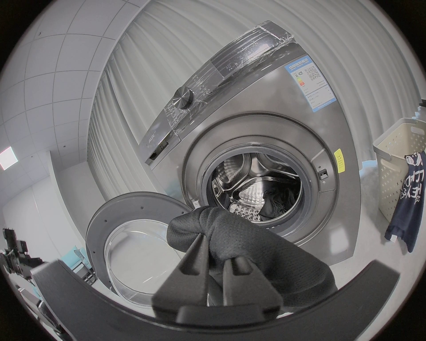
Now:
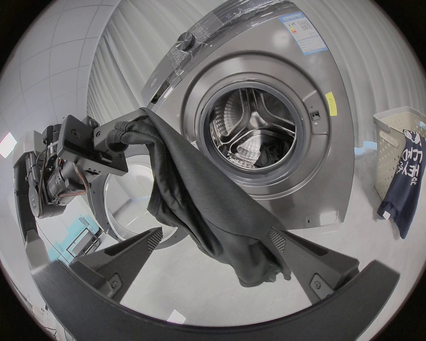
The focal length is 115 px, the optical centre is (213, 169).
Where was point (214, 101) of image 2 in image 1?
[216, 165]
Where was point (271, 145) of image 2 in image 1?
[275, 194]
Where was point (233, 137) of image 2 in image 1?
[235, 184]
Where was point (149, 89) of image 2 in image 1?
[147, 144]
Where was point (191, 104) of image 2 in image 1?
[192, 165]
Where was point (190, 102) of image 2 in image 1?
[191, 163]
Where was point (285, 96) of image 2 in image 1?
[292, 159]
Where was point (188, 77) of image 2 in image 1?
[188, 138]
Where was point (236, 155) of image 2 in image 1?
[239, 201]
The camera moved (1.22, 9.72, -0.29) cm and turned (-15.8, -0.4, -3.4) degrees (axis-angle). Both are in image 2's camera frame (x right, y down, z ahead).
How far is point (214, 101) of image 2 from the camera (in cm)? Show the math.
Same point in image 1: (216, 165)
Lens distortion: too large to triangulate
Depth ≈ 29.4 cm
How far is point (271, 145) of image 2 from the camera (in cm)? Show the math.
Same point in image 1: (275, 194)
Lens distortion: too large to triangulate
Depth ≈ 46.4 cm
